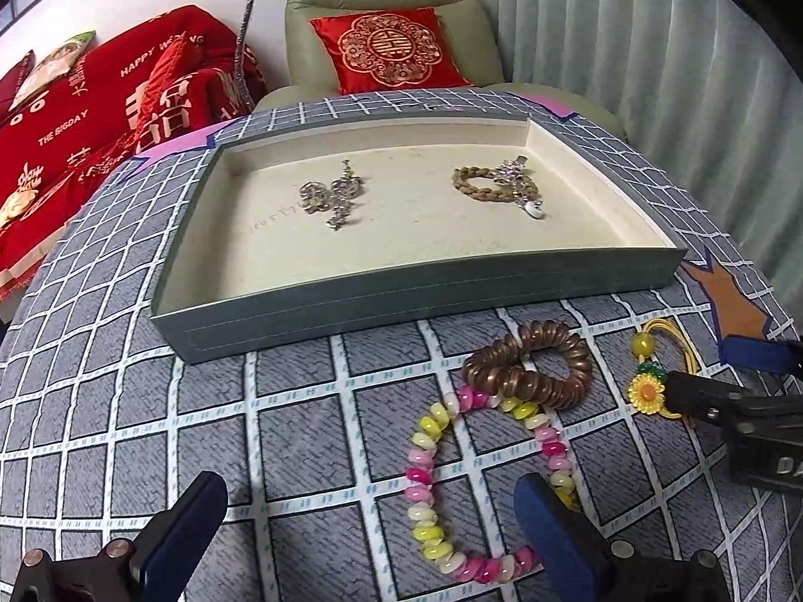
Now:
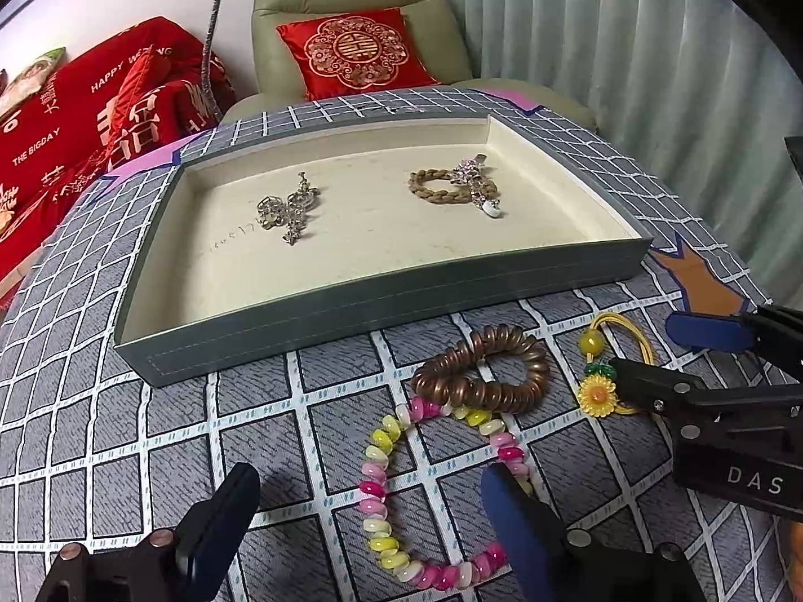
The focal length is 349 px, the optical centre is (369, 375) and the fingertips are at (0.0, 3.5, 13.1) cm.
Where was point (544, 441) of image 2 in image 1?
[584, 438]
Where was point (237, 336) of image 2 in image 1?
[279, 316]
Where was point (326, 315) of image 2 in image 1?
[372, 301]
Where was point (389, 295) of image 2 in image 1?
[435, 285]
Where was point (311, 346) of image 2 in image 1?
[356, 330]
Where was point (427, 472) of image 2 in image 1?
[473, 463]
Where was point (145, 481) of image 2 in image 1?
[173, 460]
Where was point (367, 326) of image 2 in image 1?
[414, 314]
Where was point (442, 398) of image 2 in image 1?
[494, 387]
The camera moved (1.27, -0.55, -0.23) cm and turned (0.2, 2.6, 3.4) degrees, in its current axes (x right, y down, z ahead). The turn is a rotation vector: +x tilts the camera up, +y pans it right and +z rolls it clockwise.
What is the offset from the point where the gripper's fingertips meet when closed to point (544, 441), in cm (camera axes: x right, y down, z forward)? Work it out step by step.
In image 1: (584, 438)
Lens distortion: too large to triangulate
Estimated depth ≈ 12.6 cm
Right of the camera ≈ 7.0 cm
Down from the camera ≈ 2.7 cm
Offset = (right, down, depth) - fingertips = (7.0, 2.7, 12.6) - (0.0, 3.5, 13.1) = (7.0, -0.8, -0.5) cm
Between the fingers? no
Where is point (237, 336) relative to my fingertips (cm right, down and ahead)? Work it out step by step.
In image 1: (279, 316)
Lens distortion: too large to triangulate
Estimated depth ≈ 13.5 cm
Right of the camera ≈ -5.4 cm
Down from the camera ≈ -1.6 cm
Offset = (right, down, depth) - fingertips = (-5.4, -1.6, 13.5) - (0.0, 3.5, 13.1) = (-5.4, -5.1, 0.4) cm
Between the fingers? no
